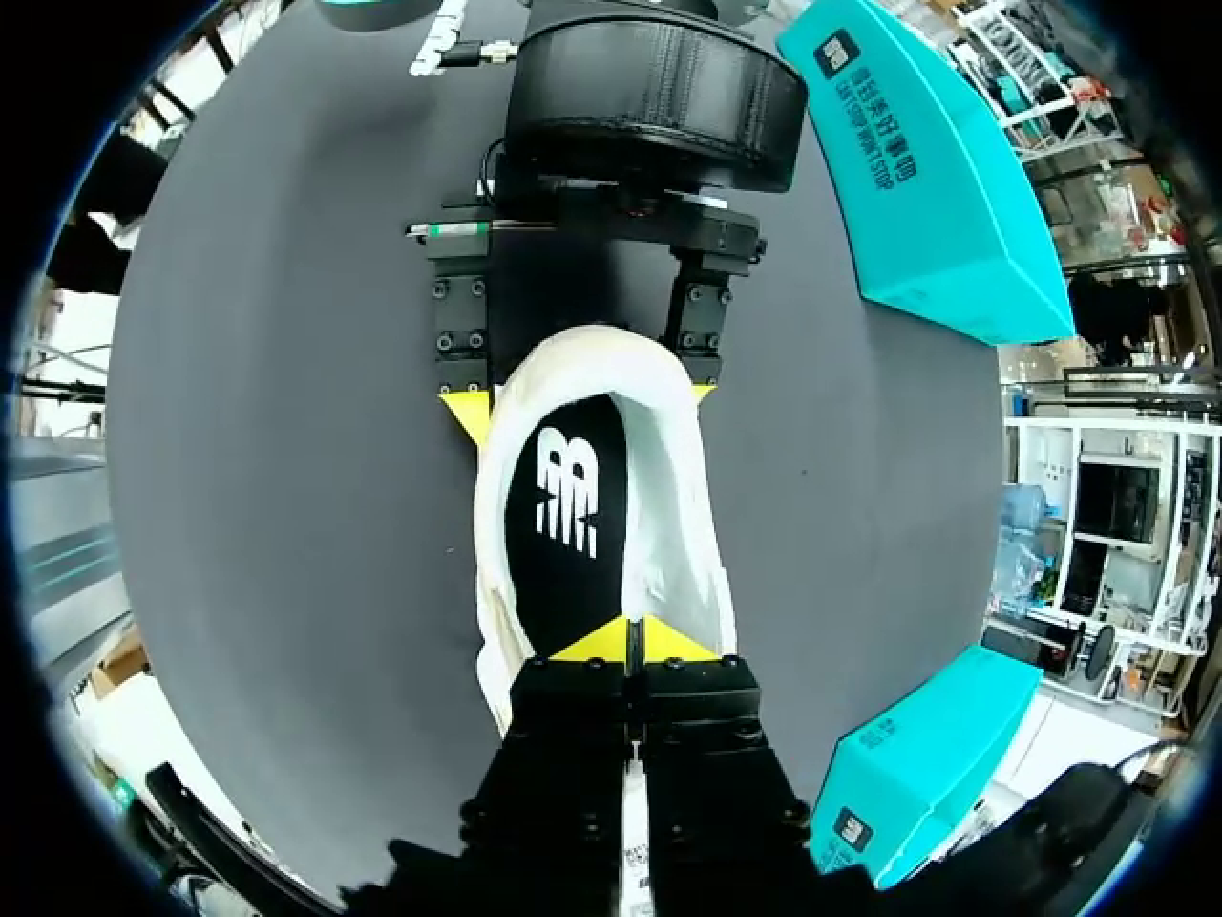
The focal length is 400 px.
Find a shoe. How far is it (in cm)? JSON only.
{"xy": [596, 539], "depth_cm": 18.1}
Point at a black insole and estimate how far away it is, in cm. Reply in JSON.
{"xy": [566, 511], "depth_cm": 17.3}
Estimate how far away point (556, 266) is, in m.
0.200
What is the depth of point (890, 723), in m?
0.306
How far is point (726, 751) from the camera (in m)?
0.061
